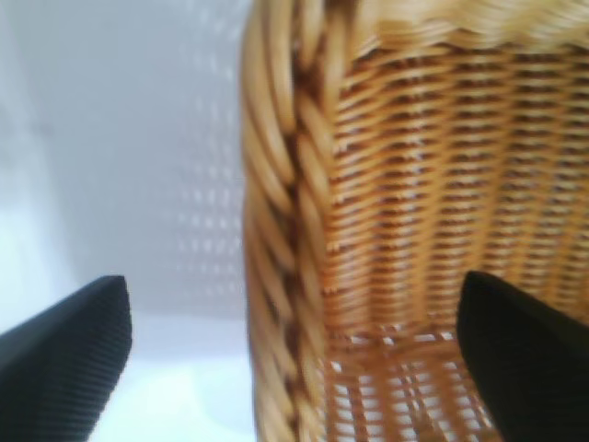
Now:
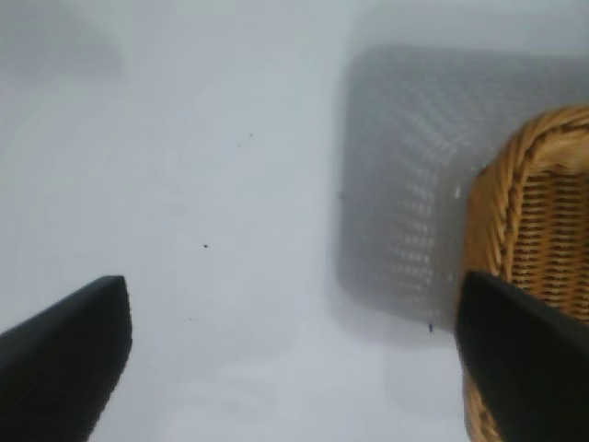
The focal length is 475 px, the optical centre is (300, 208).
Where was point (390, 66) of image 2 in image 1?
out of view
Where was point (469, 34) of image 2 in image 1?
out of view
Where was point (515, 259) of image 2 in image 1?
[385, 211]
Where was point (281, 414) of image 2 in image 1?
out of view
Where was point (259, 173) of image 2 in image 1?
out of view
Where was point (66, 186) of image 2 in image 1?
out of view
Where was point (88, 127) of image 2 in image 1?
out of view
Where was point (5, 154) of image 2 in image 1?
out of view
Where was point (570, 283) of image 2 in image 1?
[475, 240]
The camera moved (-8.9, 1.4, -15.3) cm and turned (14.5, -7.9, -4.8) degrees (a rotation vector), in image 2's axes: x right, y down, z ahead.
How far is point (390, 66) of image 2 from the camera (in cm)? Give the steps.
Match in image 1: out of view, so can't triangulate
Depth ≈ 29.9 cm
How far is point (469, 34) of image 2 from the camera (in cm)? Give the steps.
Match in image 1: out of view, so can't triangulate
Depth ≈ 29.8 cm
